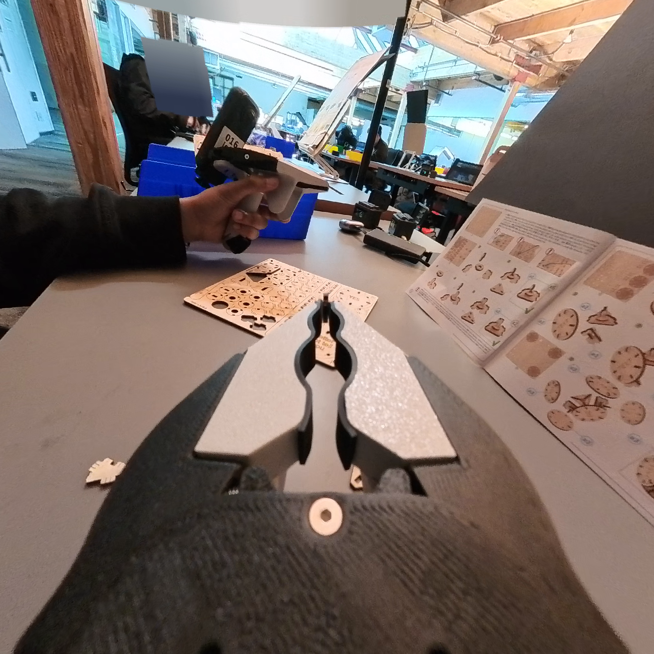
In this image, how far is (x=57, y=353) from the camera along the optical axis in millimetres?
216

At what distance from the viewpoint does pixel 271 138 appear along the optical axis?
180.9 centimetres

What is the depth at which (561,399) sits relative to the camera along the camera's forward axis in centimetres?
25.4

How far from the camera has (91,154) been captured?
1449 mm

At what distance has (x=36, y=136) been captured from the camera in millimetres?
3990

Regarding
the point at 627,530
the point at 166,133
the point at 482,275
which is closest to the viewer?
the point at 627,530

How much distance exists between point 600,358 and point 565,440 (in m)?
0.078

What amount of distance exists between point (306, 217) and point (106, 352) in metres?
0.405

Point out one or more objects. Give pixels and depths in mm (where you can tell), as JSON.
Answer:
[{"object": "dark grey panel", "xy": [584, 141], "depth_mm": 321}, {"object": "blue plastic bin", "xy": [170, 177], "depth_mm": 406}, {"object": "cable", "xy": [424, 258]}, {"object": "open white instruction booklet", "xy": [530, 318], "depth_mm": 291}]

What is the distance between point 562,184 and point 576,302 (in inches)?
6.38

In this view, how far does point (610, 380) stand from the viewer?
0.762 ft

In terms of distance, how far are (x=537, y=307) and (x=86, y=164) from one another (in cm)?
209.4

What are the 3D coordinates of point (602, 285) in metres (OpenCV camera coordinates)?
(0.253, -0.038, 0.252)

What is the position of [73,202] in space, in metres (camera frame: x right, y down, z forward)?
(-0.278, -0.136, 0.301)

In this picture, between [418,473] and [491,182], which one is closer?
[418,473]

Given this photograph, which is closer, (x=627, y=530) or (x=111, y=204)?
(x=627, y=530)

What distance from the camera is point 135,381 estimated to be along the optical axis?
21.0 centimetres

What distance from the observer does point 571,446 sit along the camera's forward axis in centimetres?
24.1
